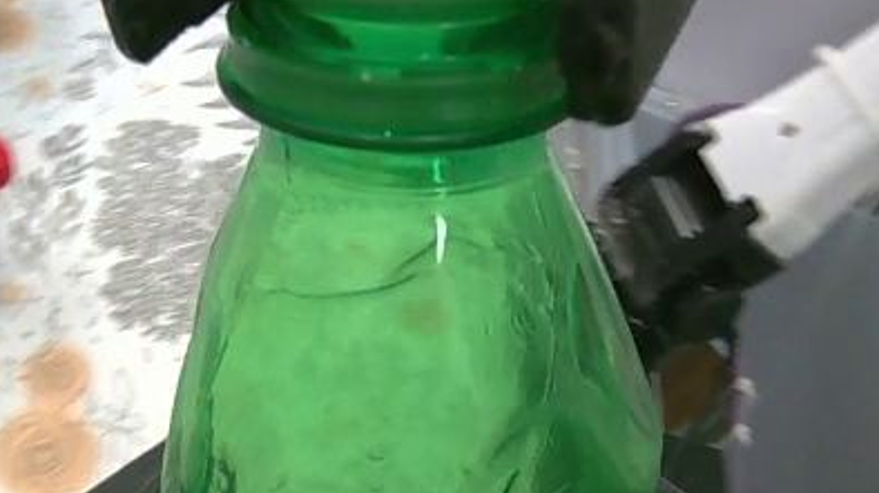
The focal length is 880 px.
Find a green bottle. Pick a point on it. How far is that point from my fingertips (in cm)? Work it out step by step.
Where the fingertips would meet: at (393, 448), depth: about 14.9 cm
Green bottle: at (411, 480), depth: about 8.3 cm
Ahead = object depth - fingertip depth = 8.3 - 14.9 = -6.6 cm
Right of the fingertips: about 0.2 cm
Down from the fingertips: about -0.5 cm
Distance = sqrt(ahead^2 + right^2 + down^2) = sqrt((-6.6)^2 + 0.2^2 + (-0.5)^2) = 6.6 cm
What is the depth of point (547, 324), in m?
0.085
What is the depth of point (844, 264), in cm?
68.0
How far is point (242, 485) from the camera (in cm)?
8.7
